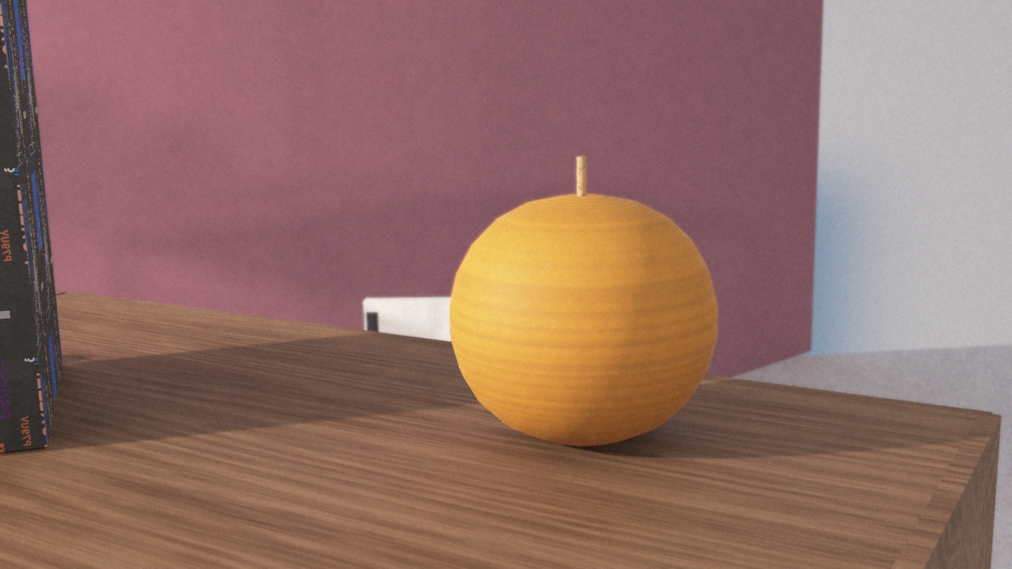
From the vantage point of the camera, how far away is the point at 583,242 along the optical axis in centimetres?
26.4

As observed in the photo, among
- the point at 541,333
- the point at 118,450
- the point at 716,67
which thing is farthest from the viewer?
the point at 716,67

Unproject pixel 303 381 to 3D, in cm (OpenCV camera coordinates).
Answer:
(-6.6, 3.2, 35.7)

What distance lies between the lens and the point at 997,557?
3.095 meters

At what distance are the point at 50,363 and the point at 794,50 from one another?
4.937 m

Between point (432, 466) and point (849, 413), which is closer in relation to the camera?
point (432, 466)

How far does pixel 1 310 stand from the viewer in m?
0.287

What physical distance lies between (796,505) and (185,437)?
164mm

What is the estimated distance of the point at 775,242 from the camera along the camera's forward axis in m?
5.031

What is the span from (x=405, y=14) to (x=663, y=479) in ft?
10.970

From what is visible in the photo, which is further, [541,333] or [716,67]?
[716,67]

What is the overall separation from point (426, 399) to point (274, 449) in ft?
0.186

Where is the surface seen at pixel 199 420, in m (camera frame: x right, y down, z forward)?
(-0.089, 0.039, 0.319)

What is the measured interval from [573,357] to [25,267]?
14.5cm

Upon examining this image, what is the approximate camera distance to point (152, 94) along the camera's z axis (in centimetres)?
294.0

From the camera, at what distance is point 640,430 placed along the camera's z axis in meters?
0.278

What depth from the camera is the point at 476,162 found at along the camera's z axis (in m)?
3.746

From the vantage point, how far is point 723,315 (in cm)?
482.9

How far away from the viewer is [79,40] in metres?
2.792

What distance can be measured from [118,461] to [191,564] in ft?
0.236

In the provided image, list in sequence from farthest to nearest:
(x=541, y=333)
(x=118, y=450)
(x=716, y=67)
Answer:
(x=716, y=67)
(x=118, y=450)
(x=541, y=333)

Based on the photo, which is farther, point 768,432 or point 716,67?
point 716,67

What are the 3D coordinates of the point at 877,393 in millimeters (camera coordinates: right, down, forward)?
(1570, 462, 4643)
